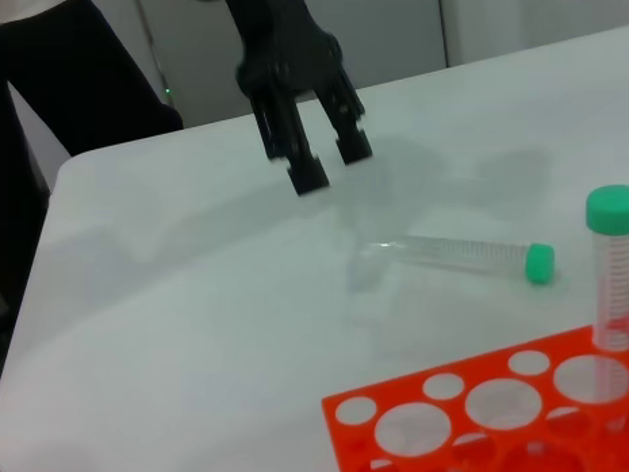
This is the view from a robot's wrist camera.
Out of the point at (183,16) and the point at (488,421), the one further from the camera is the point at (183,16).
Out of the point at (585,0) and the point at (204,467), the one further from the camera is the point at (585,0).
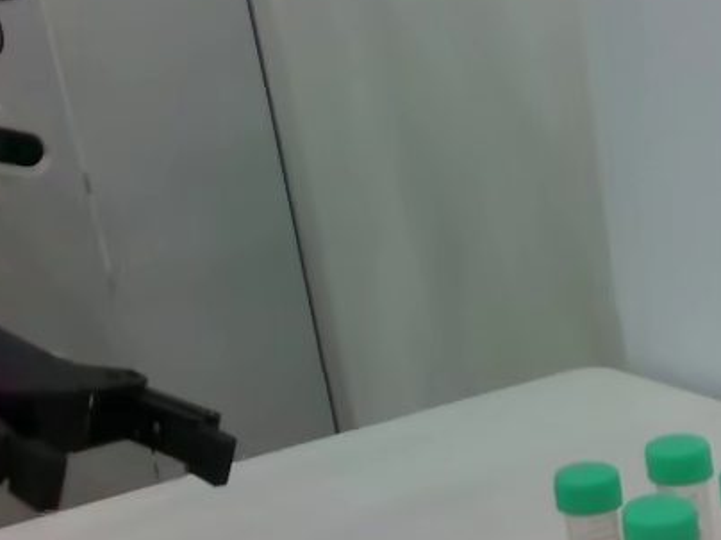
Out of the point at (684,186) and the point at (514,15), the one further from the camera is the point at (514,15).
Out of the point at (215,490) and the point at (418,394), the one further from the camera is the point at (418,394).
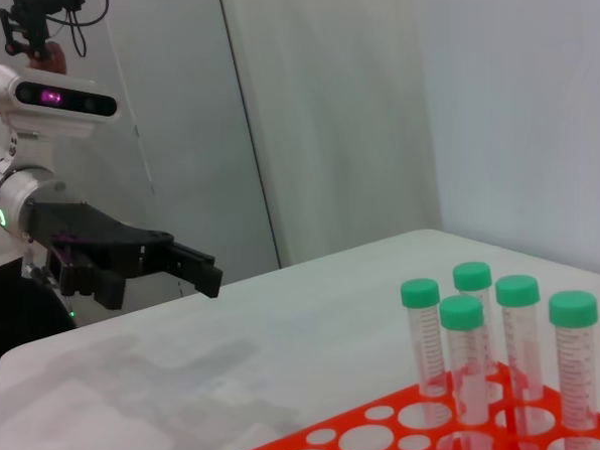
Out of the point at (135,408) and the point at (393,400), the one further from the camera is the point at (135,408).
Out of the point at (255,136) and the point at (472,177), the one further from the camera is the point at (255,136).
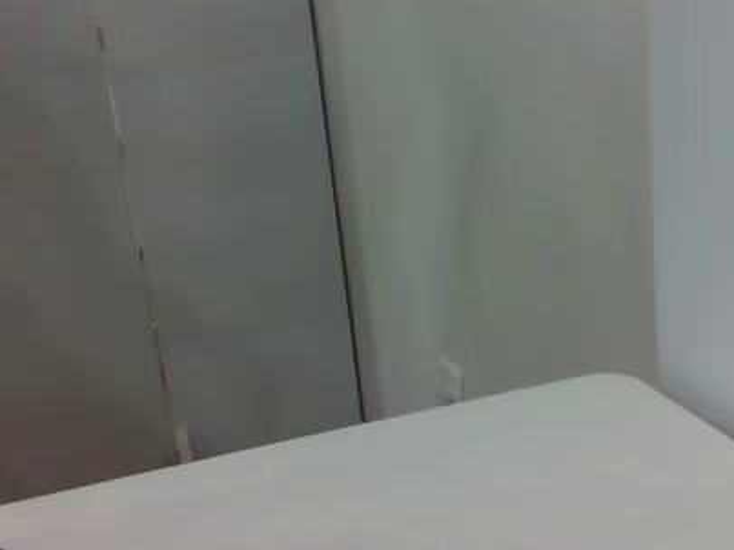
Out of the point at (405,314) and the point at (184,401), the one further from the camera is the point at (184,401).
